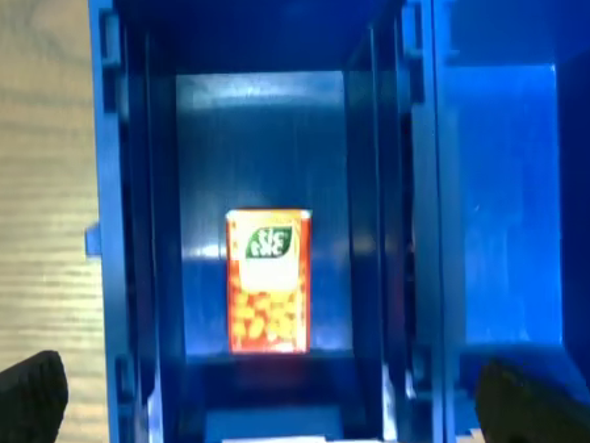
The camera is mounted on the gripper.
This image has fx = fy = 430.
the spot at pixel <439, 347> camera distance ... 126 millimeters
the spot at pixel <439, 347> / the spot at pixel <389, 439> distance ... 58 millimeters
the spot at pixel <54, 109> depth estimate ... 198 millimeters
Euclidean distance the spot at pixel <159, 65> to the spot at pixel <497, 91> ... 157 millimeters
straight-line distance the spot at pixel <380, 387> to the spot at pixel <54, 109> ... 192 millimeters
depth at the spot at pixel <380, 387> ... 162 millimeters
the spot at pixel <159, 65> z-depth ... 164 millimeters
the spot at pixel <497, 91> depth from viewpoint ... 211 millimeters
